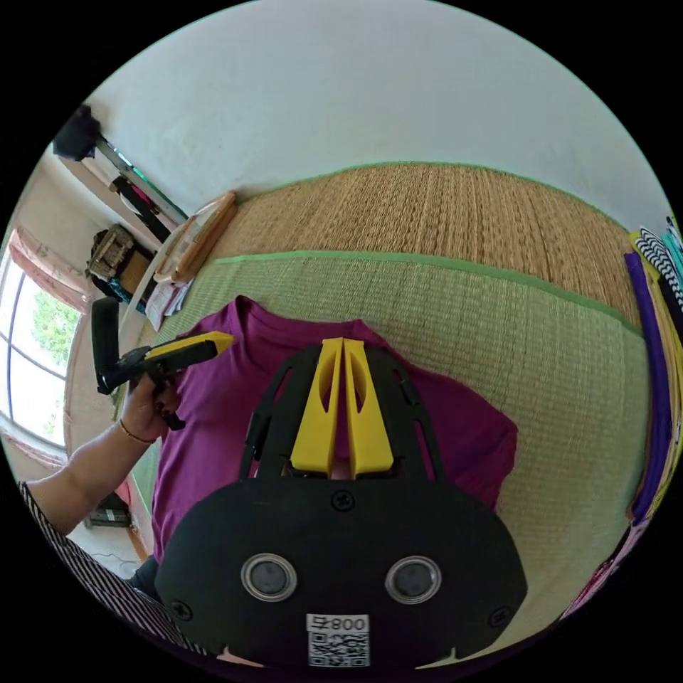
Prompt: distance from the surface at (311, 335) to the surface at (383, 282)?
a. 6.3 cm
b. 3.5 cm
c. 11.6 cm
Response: c

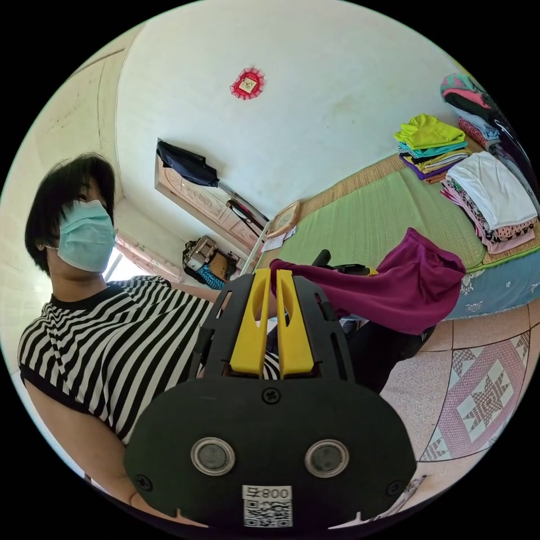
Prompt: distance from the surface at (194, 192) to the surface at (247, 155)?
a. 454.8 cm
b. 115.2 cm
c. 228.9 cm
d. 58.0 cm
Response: b

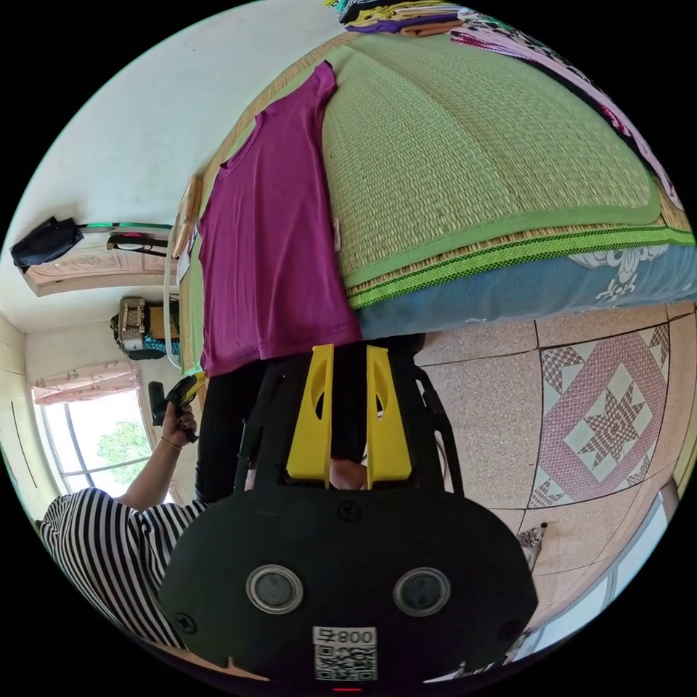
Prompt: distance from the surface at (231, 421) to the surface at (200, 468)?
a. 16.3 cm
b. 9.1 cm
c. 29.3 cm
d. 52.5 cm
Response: a

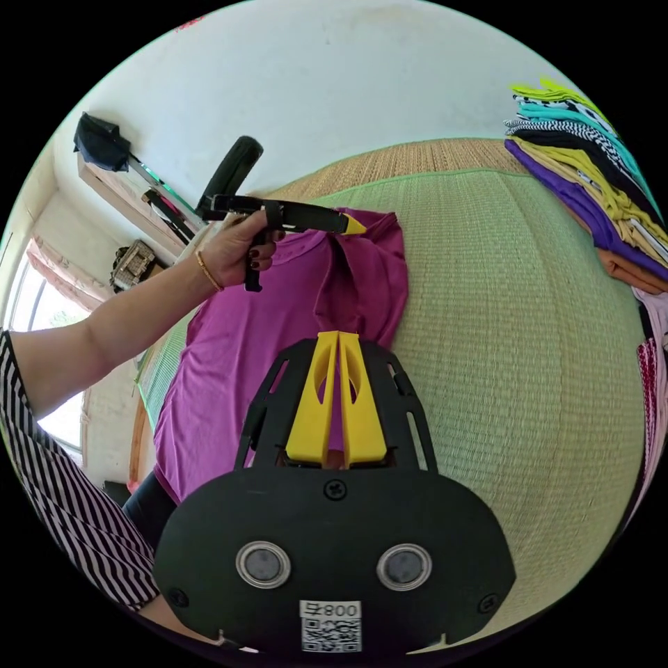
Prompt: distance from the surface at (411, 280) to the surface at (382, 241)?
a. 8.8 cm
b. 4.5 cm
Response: a

